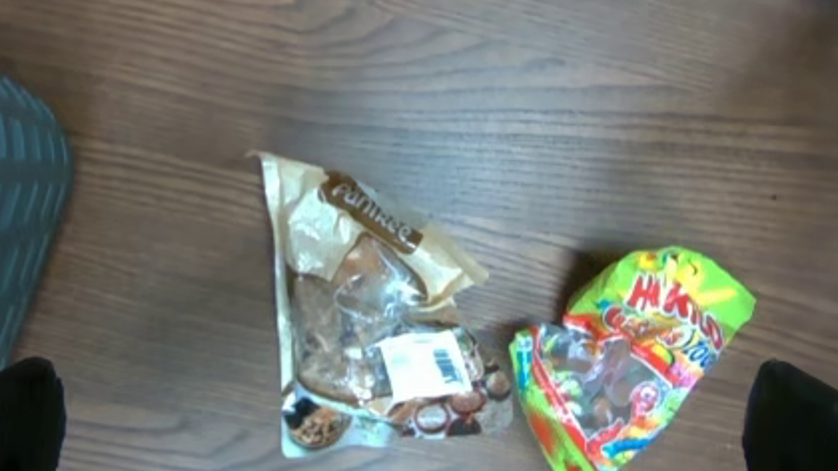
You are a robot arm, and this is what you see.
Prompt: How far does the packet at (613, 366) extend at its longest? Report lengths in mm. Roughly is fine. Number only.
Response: 154

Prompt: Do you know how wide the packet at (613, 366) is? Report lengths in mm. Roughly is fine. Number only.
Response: 93

